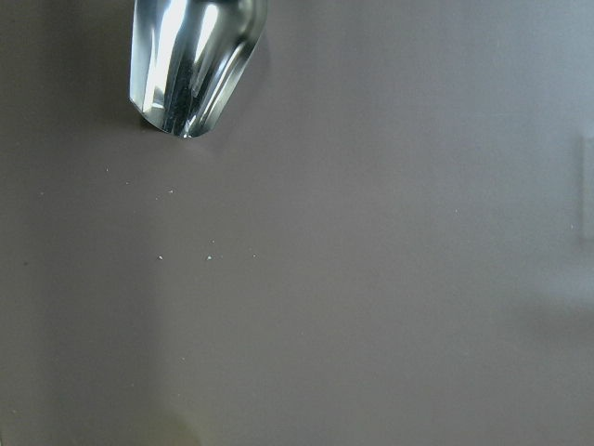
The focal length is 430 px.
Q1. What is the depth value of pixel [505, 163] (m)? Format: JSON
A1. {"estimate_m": 0.391}

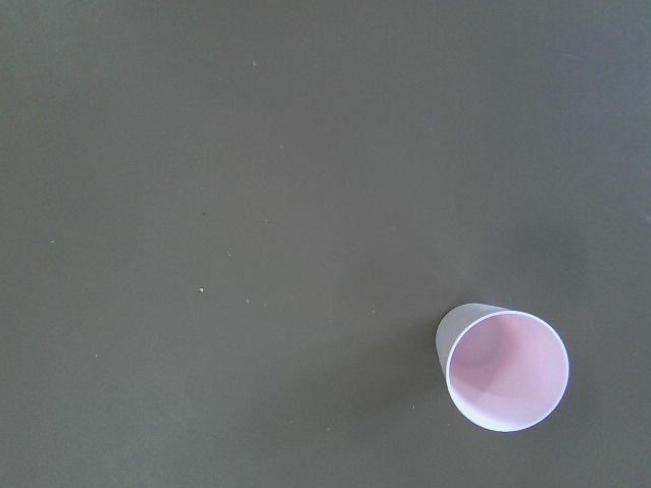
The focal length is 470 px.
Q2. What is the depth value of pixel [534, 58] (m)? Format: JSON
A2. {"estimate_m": 0.361}

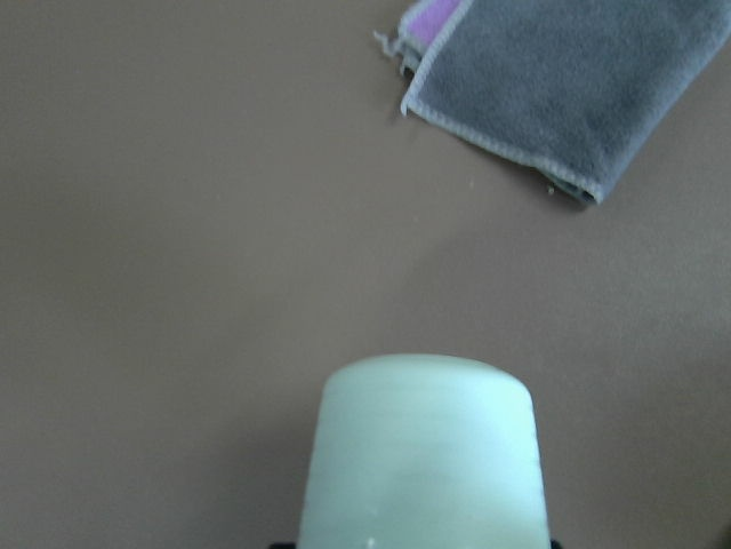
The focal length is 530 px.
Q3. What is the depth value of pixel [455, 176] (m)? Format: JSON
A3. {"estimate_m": 0.261}

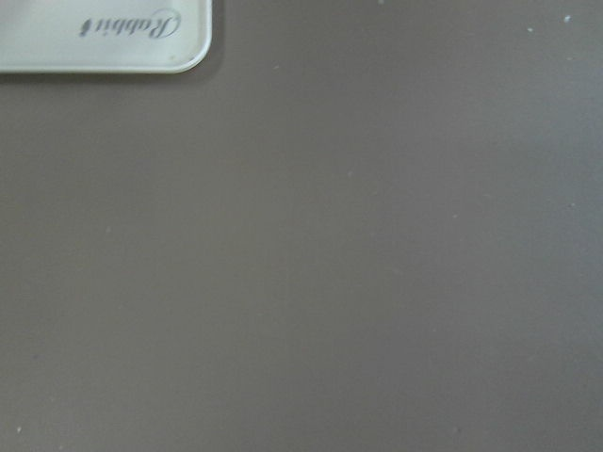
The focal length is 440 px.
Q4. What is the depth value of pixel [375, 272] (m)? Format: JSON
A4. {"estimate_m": 0.364}

